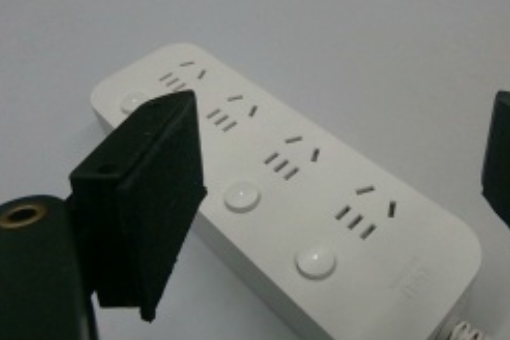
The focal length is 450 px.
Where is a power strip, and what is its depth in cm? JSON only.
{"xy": [357, 258], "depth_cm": 16.3}
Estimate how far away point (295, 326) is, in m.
0.169
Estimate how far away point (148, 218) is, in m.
0.080
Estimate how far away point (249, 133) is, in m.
0.209
